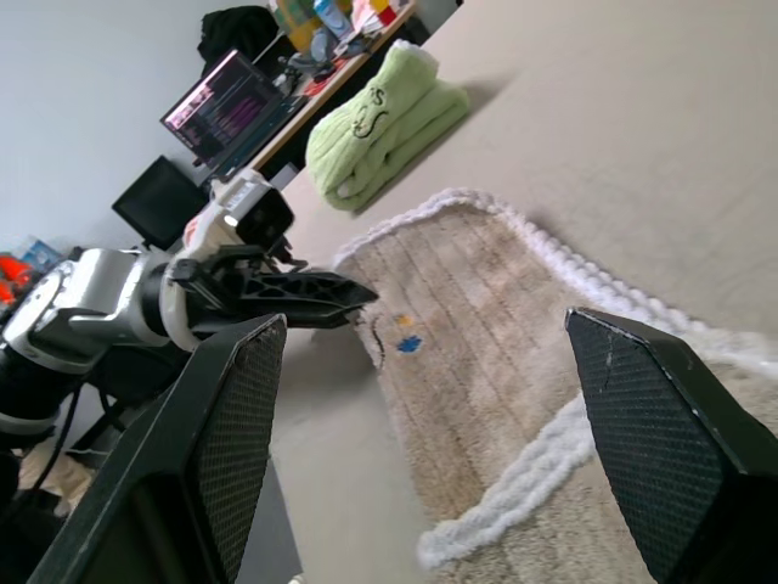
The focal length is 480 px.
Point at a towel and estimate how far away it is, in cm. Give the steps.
Pixel: (373, 134)
Endpoints: (316, 187), (436, 71)
Size in the image = sqrt((436 - 316)**2 + (187 - 71)**2) = 167 px
Physical size ~ 14.7 cm
Distance = focal length * physical size / size in the image = 480 * 14.7 / 167 = 42.3 cm
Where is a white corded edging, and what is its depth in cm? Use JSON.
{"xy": [563, 444], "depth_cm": 16.1}
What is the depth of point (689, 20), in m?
0.278
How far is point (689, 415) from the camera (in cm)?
6.3
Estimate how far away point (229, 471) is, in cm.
6.7
